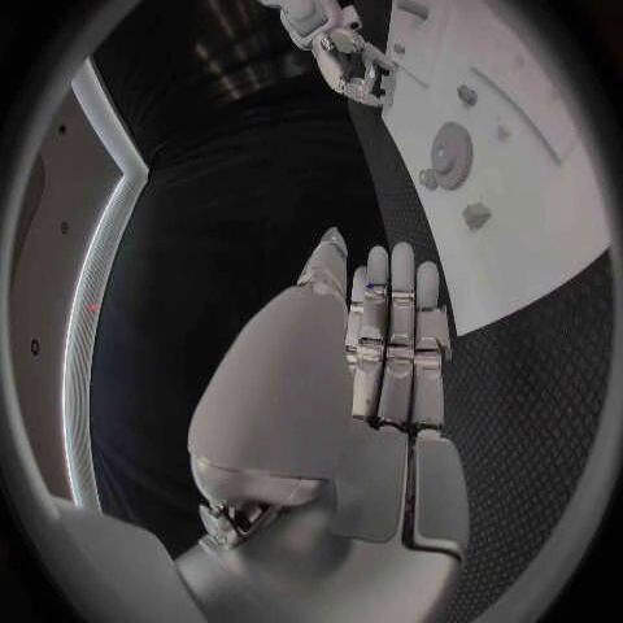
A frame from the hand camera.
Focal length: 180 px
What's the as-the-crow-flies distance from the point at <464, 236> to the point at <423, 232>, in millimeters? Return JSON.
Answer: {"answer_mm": 81}
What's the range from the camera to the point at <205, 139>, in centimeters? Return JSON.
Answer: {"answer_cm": 102.0}
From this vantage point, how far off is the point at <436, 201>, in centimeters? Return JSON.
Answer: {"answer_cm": 16.8}
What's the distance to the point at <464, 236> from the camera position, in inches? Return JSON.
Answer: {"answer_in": 5.3}
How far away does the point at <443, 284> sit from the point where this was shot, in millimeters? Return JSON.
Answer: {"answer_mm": 180}
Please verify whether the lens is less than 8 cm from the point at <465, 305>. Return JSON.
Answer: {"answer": false}
